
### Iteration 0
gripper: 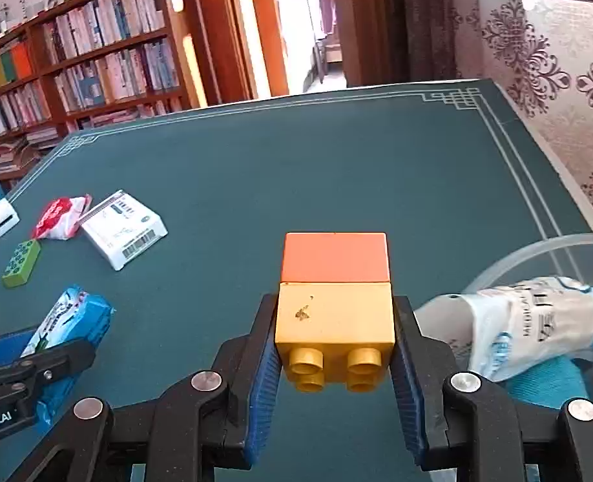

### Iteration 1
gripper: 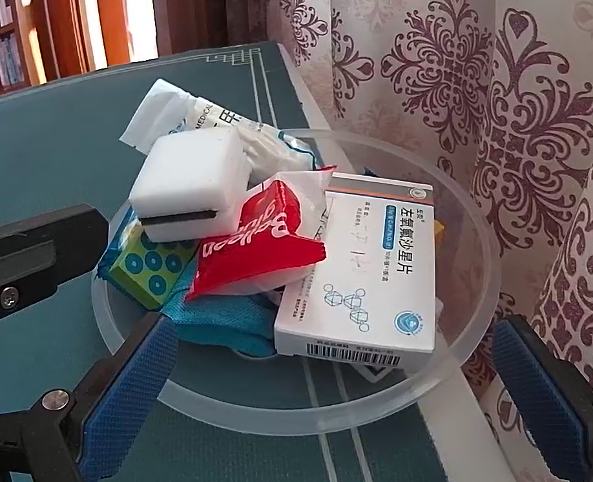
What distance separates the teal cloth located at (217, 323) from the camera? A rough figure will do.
around 17 cm
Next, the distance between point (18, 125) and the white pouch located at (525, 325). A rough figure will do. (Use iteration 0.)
around 241 cm
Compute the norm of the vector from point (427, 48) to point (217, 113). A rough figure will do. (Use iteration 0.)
around 65 cm
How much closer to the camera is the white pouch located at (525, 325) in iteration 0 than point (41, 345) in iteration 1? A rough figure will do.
6 cm
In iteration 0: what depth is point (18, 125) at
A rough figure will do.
around 177 cm
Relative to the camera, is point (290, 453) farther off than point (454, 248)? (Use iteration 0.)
no
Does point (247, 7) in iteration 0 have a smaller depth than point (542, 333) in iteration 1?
no
